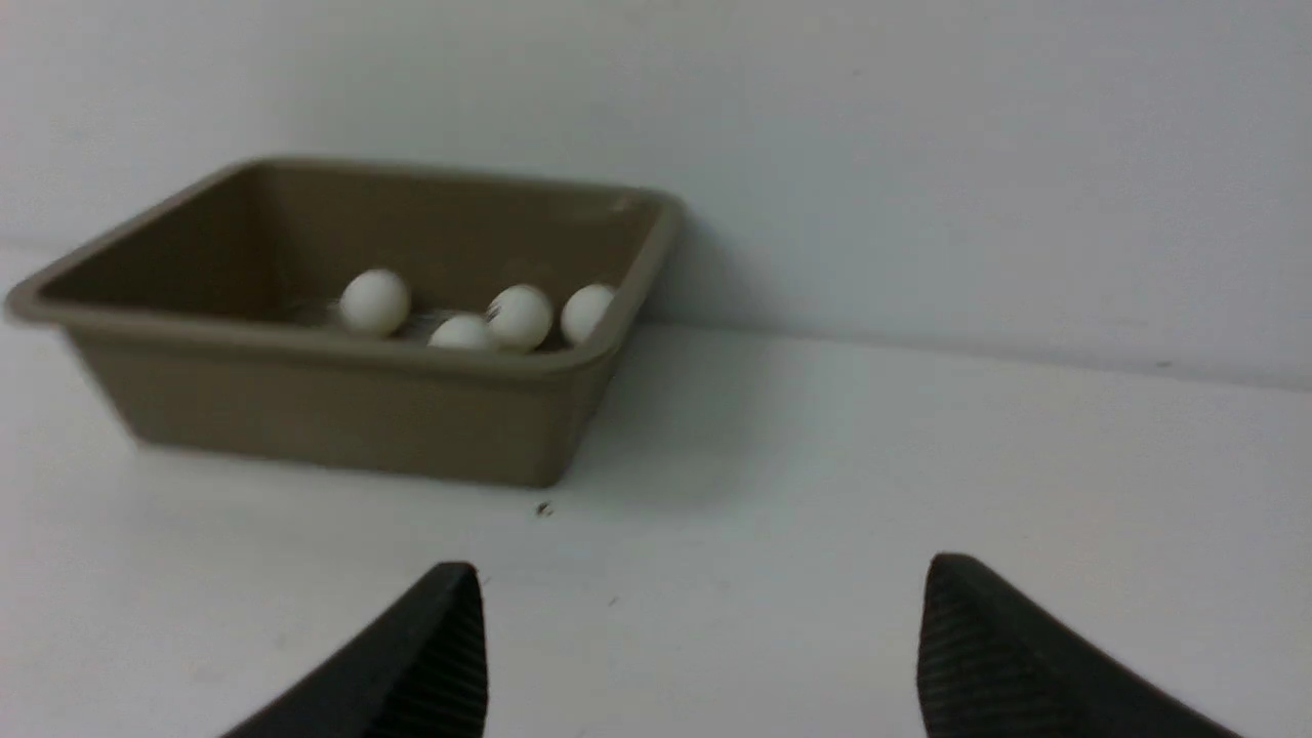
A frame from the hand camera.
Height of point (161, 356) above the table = 70 mm
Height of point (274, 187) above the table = 78 mm
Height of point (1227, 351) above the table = 15 mm
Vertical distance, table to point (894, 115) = 147 mm
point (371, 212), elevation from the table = 66 mm
